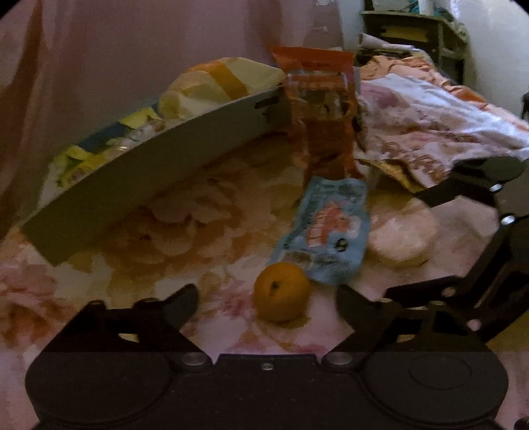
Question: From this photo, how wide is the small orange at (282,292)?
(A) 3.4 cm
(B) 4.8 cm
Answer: (A)

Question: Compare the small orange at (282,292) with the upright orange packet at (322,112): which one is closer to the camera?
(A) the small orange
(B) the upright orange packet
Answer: (A)

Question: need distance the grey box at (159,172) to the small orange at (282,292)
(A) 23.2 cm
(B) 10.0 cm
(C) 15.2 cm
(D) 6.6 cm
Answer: (B)

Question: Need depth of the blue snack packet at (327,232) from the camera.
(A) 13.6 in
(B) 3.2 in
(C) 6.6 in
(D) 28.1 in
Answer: (C)

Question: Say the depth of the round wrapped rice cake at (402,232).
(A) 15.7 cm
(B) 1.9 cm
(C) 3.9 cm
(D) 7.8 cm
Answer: (A)

